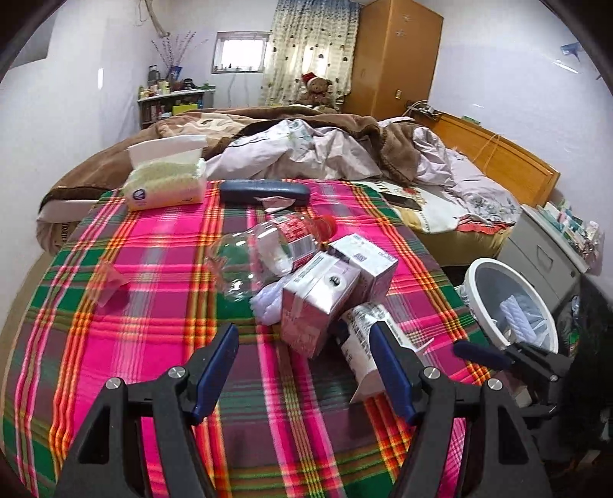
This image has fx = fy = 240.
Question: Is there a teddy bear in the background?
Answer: Yes, there is.

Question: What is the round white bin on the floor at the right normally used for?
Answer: Holding trash

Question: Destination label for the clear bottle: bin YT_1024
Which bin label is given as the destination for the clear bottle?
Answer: YT_1024

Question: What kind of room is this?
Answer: It is a bedroom with an unmade bed.

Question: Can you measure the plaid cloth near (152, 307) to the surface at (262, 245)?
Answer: The distance is about 12.7 cm.

